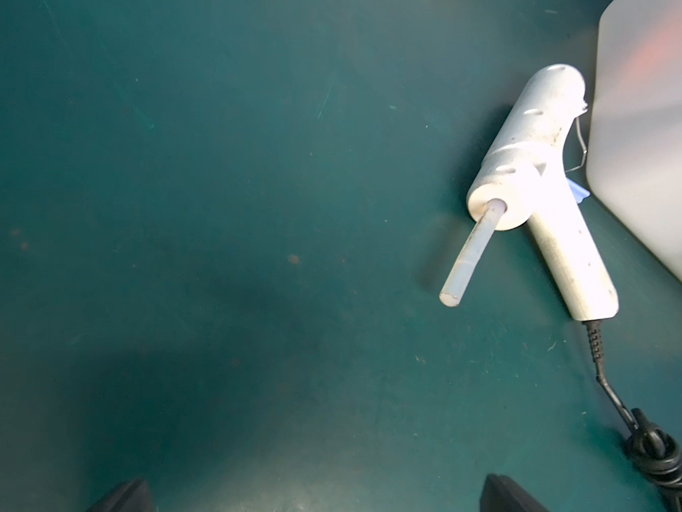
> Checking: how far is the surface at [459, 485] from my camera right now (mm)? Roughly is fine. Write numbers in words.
One hundred seventy-seven millimetres
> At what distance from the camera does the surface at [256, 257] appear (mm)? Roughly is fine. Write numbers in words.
One hundred fifty-three millimetres
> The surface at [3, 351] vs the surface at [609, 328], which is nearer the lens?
The surface at [3, 351]
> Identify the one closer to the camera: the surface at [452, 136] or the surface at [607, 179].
The surface at [452, 136]
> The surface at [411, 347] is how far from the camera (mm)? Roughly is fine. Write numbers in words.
One hundred eighty-three millimetres
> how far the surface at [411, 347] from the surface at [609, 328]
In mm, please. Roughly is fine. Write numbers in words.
One hundred ninety-five millimetres
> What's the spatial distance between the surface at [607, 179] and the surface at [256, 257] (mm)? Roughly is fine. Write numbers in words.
Two hundred ninety-five millimetres
